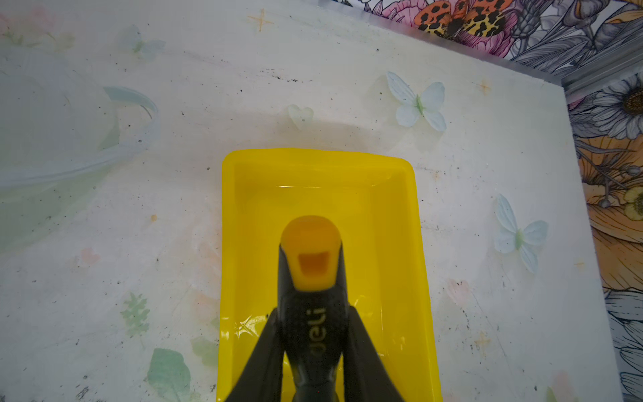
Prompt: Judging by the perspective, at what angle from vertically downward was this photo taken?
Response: 19 deg

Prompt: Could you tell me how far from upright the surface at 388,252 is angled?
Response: 2 deg

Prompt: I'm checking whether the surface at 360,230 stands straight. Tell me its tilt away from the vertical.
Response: 88 deg

